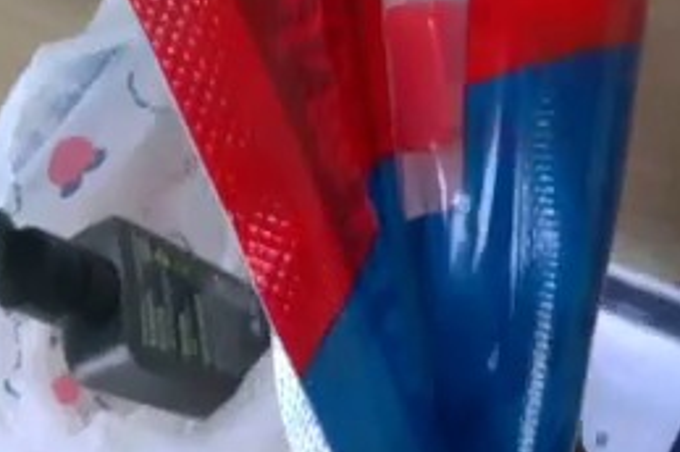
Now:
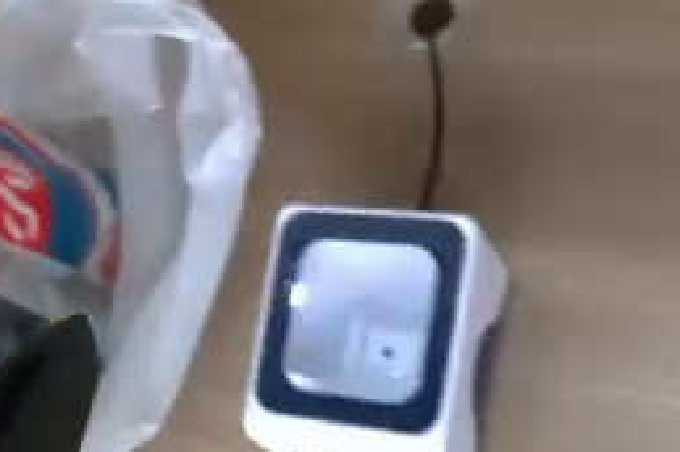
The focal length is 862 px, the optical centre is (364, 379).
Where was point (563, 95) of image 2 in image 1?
out of view
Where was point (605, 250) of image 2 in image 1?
out of view
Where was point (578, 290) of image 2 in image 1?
out of view
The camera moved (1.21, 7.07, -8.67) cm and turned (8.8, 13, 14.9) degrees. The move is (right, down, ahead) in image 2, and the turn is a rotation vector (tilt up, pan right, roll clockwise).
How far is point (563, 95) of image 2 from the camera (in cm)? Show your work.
In image 1: out of view, so can't triangulate
Depth by eye: about 43.7 cm
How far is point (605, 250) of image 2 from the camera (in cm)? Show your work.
In image 1: out of view, so can't triangulate
Depth by eye: about 40.8 cm
